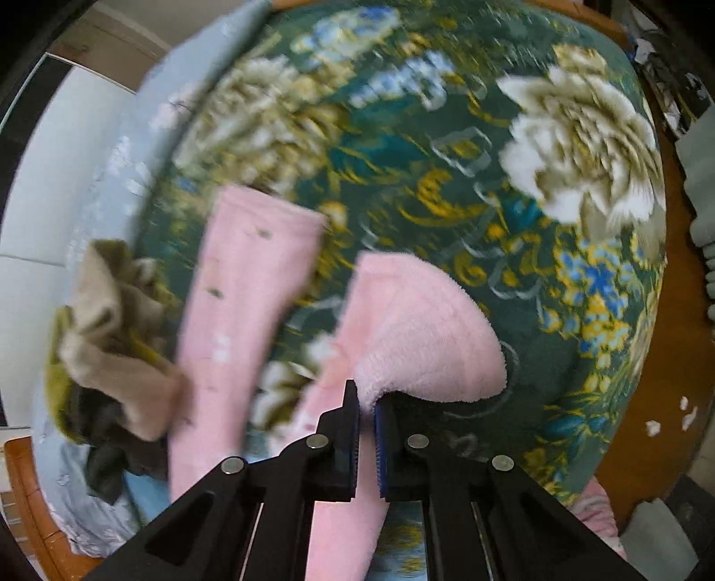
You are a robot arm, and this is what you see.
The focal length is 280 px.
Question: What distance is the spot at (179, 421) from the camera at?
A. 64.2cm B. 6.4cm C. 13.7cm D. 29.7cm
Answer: D.

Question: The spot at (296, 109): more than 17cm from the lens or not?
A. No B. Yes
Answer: B.

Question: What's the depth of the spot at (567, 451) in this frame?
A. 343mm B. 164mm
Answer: B.

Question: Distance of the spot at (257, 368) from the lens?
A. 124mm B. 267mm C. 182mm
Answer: B.

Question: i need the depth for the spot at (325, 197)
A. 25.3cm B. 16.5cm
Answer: A.

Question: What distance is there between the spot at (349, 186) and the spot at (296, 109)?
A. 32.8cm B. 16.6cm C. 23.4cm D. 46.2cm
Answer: B.

